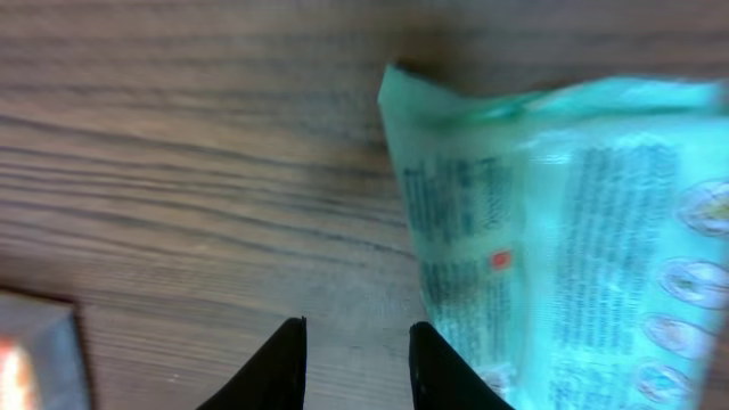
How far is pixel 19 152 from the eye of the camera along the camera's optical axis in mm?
126

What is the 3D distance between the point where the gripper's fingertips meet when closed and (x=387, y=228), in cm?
3.9

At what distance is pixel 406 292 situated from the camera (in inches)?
5.14

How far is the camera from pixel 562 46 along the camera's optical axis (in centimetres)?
9.7

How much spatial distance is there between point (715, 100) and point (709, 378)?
101 mm

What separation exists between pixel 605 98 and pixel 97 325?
0.661 feet

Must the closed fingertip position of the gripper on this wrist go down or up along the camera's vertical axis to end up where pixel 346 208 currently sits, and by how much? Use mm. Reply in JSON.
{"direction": "up", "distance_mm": 33}

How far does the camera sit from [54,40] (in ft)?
0.362

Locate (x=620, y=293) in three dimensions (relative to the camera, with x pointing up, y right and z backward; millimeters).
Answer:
(-29, 82, -116)

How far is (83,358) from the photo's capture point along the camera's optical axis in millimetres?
162

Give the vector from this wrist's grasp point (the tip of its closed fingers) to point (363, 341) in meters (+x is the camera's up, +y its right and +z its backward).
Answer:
(-0.018, 0.001, -0.046)

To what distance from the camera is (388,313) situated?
135 millimetres

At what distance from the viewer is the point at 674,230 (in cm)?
10.7

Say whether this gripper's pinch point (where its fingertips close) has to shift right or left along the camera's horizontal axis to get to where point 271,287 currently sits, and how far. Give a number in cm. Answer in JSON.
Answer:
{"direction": "left", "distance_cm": 3.3}

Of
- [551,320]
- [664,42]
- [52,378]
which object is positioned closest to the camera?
[664,42]

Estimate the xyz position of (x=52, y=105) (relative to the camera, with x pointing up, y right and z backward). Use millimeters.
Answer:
(32, -100, -118)

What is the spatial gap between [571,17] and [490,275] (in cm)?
7.7

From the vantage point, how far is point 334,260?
0.129 m

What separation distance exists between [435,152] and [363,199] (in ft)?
0.090

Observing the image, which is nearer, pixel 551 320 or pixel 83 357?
pixel 551 320

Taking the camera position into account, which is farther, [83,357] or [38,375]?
[83,357]

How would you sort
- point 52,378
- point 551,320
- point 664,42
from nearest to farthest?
point 664,42 → point 551,320 → point 52,378

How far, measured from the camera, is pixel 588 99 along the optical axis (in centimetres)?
10.0

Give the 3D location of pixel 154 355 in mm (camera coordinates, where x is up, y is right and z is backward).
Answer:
(-65, -89, -157)

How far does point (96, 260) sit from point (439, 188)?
13.1 cm

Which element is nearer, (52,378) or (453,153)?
(453,153)

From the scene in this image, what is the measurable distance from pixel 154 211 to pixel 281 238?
46 mm
